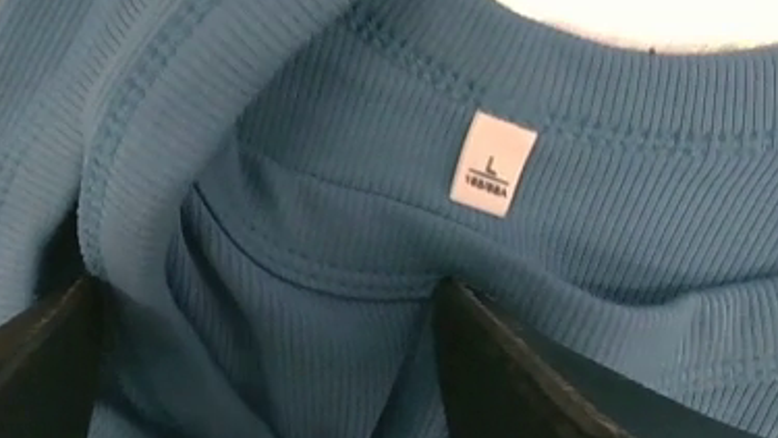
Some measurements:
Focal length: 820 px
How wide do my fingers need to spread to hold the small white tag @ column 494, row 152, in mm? About 11 mm.
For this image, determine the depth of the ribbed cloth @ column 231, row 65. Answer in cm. About 12.6 cm.
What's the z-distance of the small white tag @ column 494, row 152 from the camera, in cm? About 14.2 cm.
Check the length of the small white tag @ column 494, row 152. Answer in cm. About 1.6 cm.
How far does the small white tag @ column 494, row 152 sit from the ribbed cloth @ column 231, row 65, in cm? About 4.9 cm.
